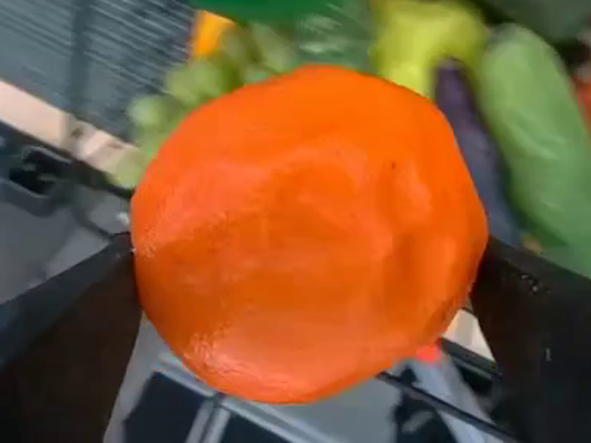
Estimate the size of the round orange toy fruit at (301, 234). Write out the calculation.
True span ≈ 6.5 cm
Edges: (142, 300), (463, 168)
Span in the image = sqrt((463 - 142)^2 + (300 - 168)^2) = 347 px
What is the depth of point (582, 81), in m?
0.202
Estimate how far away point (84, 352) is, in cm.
7.5
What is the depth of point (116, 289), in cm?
8.7
